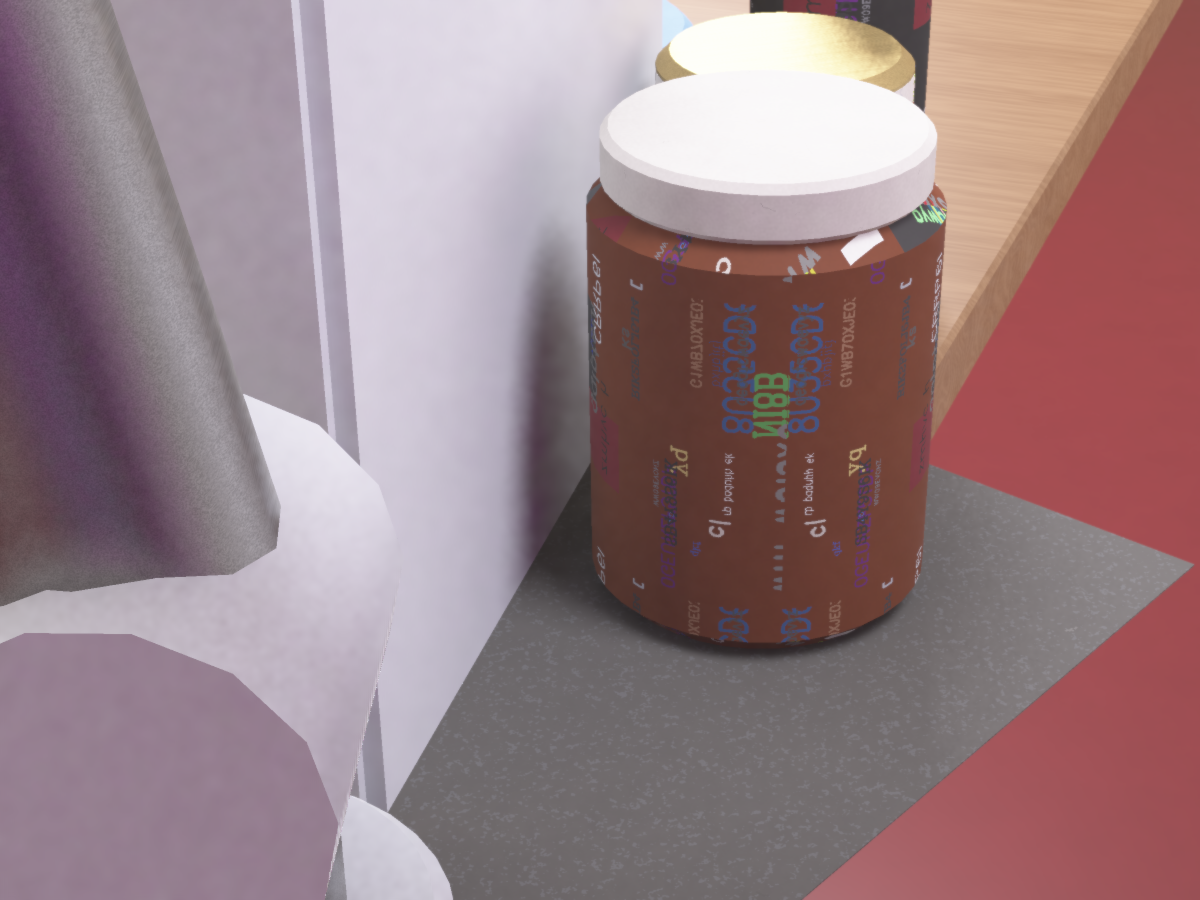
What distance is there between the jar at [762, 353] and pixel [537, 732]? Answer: about 10.6 cm
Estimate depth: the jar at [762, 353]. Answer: about 49.4 cm
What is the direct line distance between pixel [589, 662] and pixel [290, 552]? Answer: about 18.6 cm
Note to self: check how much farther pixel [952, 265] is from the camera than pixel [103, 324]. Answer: about 42.2 cm
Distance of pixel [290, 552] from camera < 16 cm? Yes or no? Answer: no
